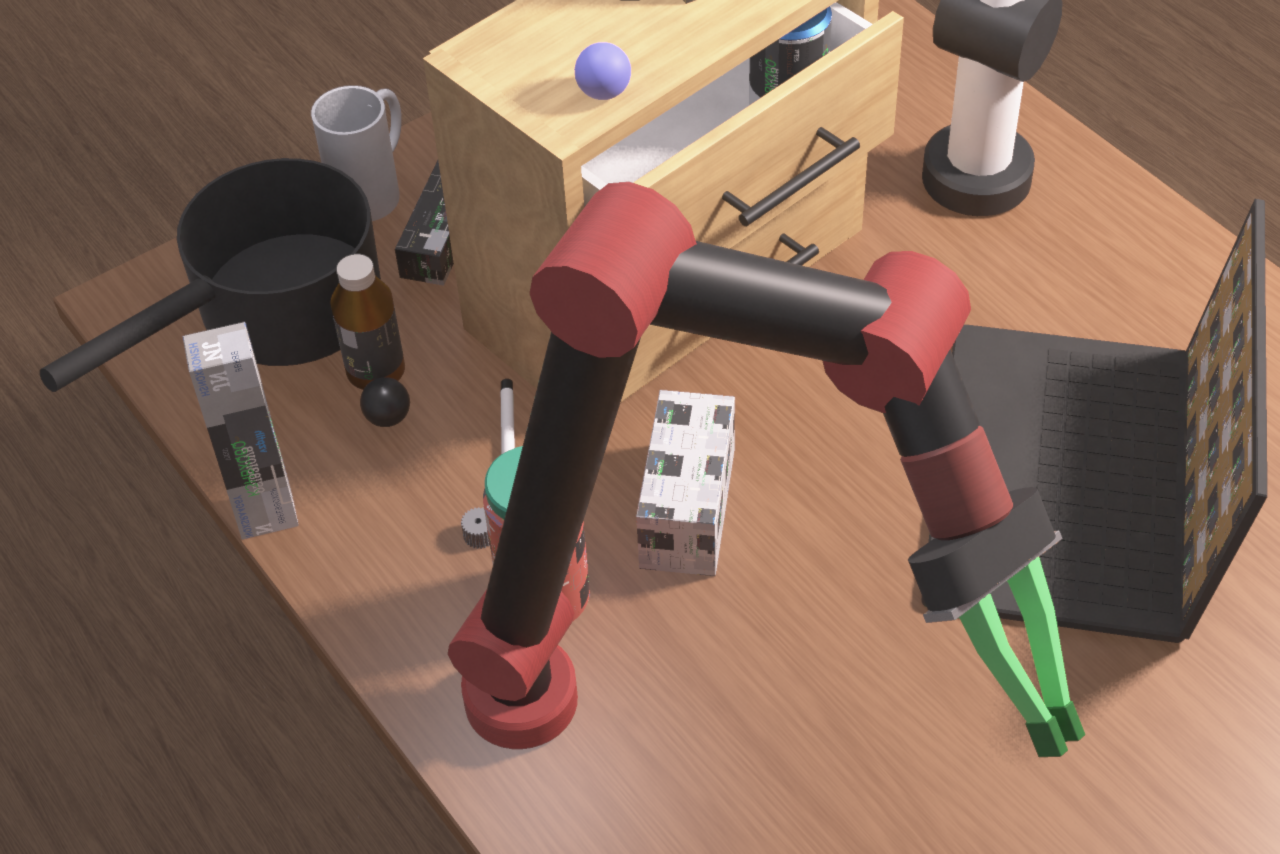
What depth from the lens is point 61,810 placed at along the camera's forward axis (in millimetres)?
2544

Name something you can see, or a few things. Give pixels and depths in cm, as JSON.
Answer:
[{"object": "box", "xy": [686, 483], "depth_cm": 155.9}, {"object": "bottle", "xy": [366, 323], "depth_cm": 166.1}]

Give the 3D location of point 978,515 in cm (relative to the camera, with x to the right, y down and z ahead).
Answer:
(20.0, 5.2, 116.2)

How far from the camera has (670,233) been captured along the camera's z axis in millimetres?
1071

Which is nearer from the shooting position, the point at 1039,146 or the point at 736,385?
the point at 736,385

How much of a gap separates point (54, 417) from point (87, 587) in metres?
0.33

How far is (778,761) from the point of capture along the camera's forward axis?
1.48m

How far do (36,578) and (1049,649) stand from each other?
1.93 m

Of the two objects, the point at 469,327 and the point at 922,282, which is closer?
the point at 922,282

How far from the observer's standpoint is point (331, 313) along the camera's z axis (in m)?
1.72

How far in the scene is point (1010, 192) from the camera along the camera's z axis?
5.972ft

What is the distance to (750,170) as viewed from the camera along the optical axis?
154.7 cm

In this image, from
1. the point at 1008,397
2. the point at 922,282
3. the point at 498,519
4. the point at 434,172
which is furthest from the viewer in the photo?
the point at 434,172

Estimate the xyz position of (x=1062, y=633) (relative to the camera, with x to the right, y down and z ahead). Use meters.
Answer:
(0.330, 0.161, 1.541)

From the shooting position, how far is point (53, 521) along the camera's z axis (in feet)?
9.34

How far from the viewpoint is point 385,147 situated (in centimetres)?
181.7

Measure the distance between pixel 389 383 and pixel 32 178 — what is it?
1.87 meters

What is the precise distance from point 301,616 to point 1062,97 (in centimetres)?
216.5
